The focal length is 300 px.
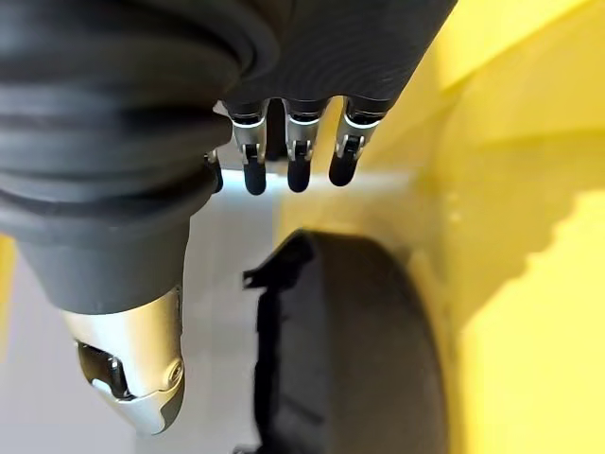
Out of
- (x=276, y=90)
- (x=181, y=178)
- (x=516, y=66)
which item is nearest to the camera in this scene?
(x=181, y=178)

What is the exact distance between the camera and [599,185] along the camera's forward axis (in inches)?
3.50

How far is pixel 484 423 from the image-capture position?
0.357 feet

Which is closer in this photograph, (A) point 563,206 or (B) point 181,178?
(B) point 181,178

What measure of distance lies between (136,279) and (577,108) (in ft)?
0.459

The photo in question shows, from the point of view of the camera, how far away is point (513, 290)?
0.107 m

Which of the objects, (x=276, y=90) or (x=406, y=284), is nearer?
(x=276, y=90)

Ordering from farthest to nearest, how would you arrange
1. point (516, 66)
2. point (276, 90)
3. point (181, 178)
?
1. point (516, 66)
2. point (276, 90)
3. point (181, 178)

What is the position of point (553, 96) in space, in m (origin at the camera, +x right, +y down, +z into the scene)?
(0.093, -0.051, 0.104)

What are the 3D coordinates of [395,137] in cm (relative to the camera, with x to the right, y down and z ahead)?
(6.3, -6.1, 17.6)

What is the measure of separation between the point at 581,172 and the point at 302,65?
0.094 metres

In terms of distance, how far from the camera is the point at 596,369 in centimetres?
8.4

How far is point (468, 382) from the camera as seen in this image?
11.7 centimetres

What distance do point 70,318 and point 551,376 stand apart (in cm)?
13.5

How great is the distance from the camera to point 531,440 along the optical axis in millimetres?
95

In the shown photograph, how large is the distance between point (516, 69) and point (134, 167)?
0.144 m

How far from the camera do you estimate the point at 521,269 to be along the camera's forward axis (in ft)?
0.348

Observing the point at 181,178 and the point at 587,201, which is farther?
the point at 587,201

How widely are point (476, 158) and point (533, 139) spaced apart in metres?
0.021

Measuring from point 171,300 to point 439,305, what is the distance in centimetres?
11.5

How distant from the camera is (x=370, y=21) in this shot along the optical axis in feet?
0.197

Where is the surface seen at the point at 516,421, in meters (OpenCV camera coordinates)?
(0.077, 0.060, 0.100)

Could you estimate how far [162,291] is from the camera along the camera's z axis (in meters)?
0.065
